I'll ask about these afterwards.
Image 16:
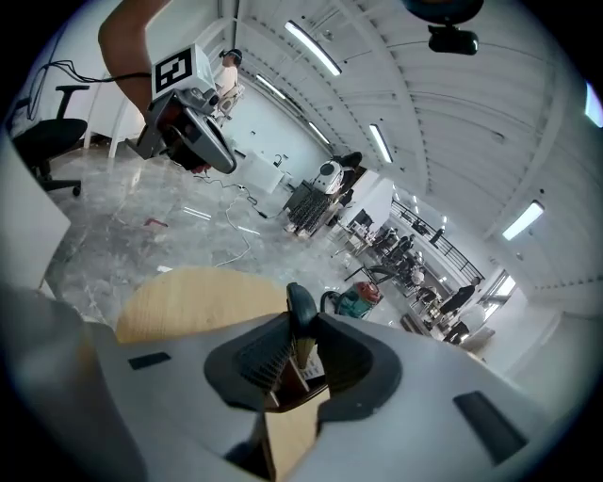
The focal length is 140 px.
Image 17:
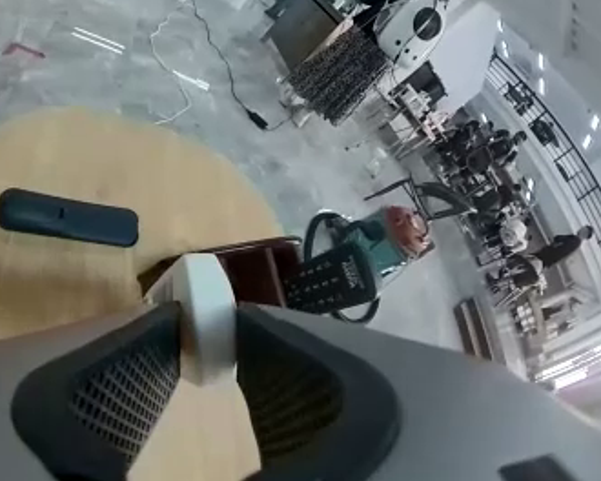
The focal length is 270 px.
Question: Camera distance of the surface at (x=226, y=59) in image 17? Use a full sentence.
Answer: From where the picture was taken, the surface at (x=226, y=59) in image 17 is about 1.61 m away.

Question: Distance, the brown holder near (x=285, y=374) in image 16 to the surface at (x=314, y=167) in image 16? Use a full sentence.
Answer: Taking depth into account, the brown holder near (x=285, y=374) in image 16 and the surface at (x=314, y=167) in image 16 are 6.61 m apart.

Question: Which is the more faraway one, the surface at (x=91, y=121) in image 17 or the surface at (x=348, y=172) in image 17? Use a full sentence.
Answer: Measured from the camera, the farther of the surface at (x=91, y=121) in image 17 and the surface at (x=348, y=172) in image 17 is the surface at (x=348, y=172) in image 17.

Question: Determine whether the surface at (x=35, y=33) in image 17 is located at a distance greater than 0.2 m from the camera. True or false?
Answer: True

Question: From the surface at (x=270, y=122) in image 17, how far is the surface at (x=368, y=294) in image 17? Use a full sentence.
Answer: Going straight from the surface at (x=270, y=122) in image 17 to the surface at (x=368, y=294) in image 17 covers 1.65 m.

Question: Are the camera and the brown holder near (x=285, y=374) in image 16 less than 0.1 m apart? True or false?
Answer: False

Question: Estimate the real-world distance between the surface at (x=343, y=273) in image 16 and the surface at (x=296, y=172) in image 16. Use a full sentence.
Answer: The surface at (x=296, y=172) in image 16 lies at a distance from the surface at (x=343, y=273) in image 16 of about 4.99 m.

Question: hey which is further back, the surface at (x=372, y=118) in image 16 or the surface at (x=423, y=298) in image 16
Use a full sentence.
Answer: Of the surface at (x=372, y=118) in image 16 and the surface at (x=423, y=298) in image 16, the more distant from the viewpoint is the surface at (x=423, y=298) in image 16.

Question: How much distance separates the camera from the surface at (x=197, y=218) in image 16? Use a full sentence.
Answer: The surface at (x=197, y=218) in image 16 appears at a camera distance of 1.05 m.

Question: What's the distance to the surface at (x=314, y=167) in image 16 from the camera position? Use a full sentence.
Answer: The distance between the camera and the surface at (x=314, y=167) in image 16 comes out to 5.76 m.

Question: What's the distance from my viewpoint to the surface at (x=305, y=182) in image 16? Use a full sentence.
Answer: The z-distance from the camera to the surface at (x=305, y=182) in image 16 is 2.63 m.

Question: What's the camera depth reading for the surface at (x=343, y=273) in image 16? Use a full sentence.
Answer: The distance from the camera to the surface at (x=343, y=273) in image 16 is 2.39 m.

